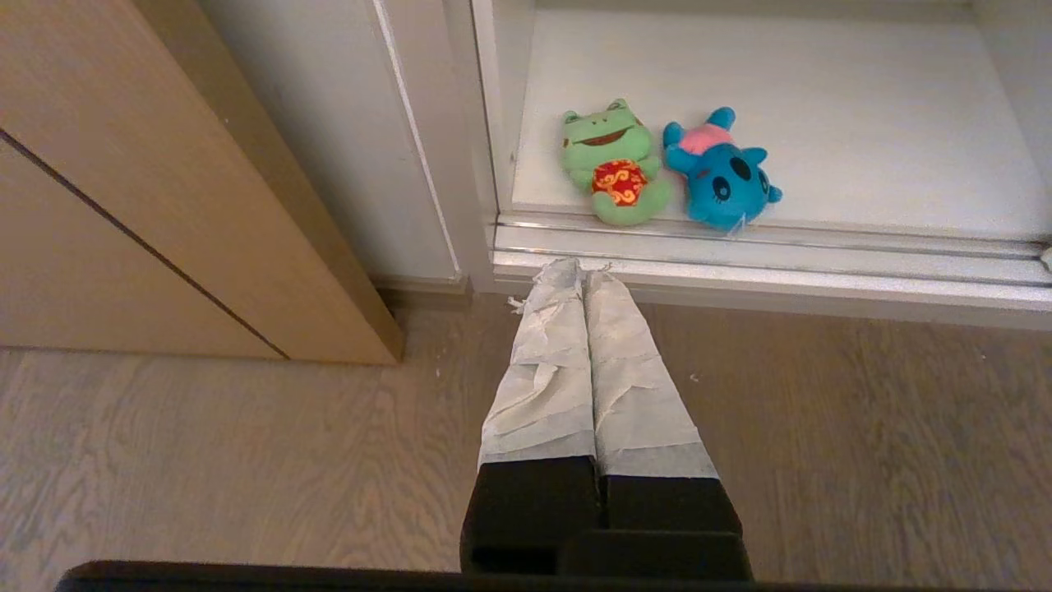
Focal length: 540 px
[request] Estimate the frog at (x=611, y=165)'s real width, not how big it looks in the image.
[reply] About 115 millimeters.
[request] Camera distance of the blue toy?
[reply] About 679 millimeters.
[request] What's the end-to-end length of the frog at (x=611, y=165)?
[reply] About 167 millimeters.
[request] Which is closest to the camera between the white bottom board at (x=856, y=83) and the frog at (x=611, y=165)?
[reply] The frog.
